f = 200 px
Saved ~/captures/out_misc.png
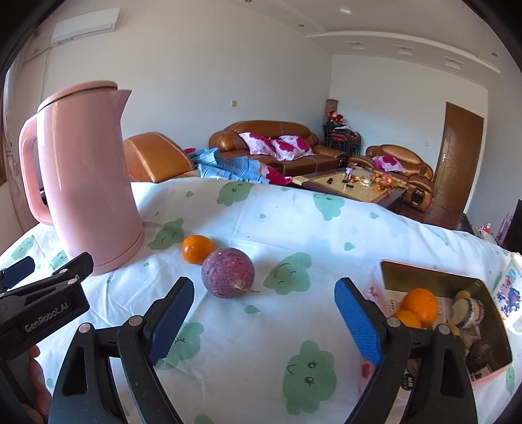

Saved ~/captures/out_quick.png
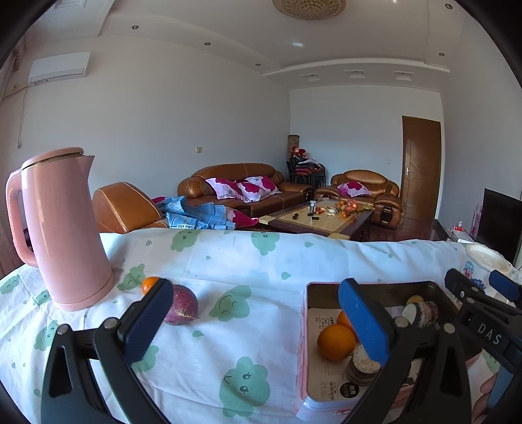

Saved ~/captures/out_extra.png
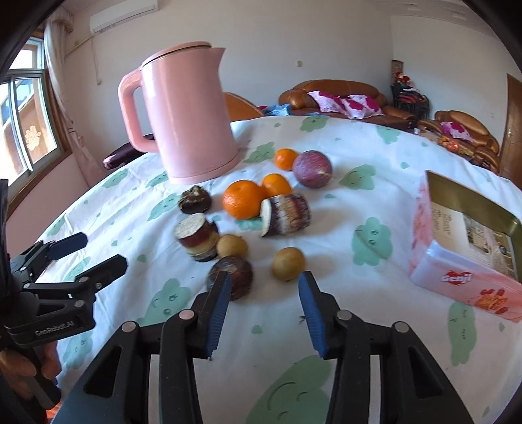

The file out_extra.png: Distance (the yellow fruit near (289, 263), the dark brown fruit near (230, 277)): 5 cm
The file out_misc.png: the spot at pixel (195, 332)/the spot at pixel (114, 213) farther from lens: the spot at pixel (114, 213)
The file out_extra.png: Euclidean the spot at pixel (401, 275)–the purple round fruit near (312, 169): 16 cm
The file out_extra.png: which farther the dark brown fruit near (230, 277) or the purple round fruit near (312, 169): the purple round fruit
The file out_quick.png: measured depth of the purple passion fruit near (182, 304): 20 cm
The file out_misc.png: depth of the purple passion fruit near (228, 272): 17 cm
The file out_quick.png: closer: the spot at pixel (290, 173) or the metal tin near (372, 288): the metal tin near (372, 288)
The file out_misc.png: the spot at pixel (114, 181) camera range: 19 cm
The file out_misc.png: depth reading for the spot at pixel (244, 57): 213 cm
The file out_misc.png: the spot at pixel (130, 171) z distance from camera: 112 cm
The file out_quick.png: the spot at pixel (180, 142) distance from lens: 245 cm
